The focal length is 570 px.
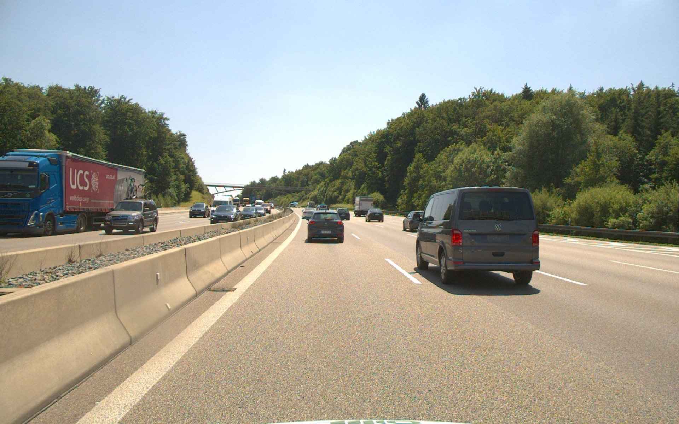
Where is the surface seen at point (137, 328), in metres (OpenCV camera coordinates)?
(-2.40, 1.32, 6.59)

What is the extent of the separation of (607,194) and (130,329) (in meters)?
50.5

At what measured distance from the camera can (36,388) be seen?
4.23 metres

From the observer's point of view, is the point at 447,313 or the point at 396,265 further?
the point at 396,265

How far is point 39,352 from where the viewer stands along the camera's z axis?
14.8ft

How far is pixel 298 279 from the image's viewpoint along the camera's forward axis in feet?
41.3

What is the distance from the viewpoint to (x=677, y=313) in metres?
8.66

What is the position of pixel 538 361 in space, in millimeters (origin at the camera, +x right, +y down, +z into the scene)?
(1995, 1506, 5901)

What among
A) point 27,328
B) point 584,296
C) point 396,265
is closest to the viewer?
point 27,328

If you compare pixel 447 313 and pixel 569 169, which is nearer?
pixel 447 313

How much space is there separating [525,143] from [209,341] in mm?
66255

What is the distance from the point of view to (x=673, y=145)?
243 feet

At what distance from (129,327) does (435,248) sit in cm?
803

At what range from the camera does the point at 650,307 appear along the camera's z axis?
930 cm

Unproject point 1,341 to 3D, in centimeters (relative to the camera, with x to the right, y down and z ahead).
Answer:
(-238, 88, 395)

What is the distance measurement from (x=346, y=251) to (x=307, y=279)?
8645 mm

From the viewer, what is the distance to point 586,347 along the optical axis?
6.59m

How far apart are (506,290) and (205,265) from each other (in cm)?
593

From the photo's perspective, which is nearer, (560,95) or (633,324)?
(633,324)

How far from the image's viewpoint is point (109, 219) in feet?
127

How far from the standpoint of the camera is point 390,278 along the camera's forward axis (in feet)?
41.9

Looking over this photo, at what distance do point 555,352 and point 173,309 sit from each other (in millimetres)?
5075

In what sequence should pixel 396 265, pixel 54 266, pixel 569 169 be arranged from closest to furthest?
1. pixel 54 266
2. pixel 396 265
3. pixel 569 169
